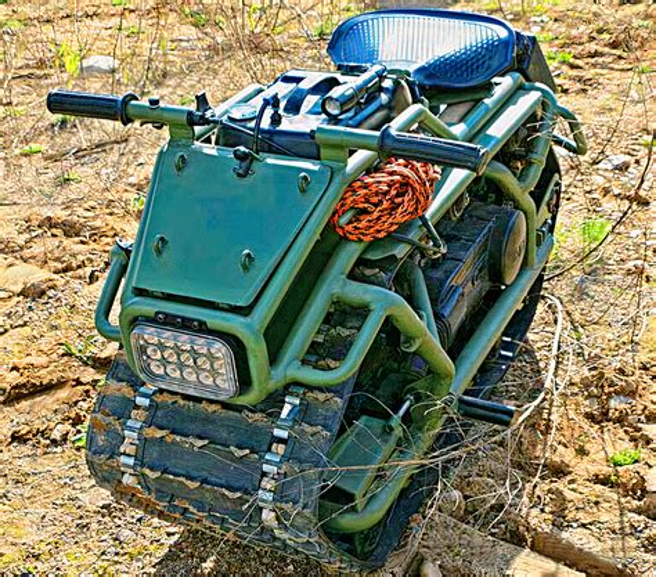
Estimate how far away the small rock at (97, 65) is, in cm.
973.4
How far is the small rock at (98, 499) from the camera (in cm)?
491.8
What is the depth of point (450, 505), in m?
4.715
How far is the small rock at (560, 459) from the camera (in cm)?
502.0
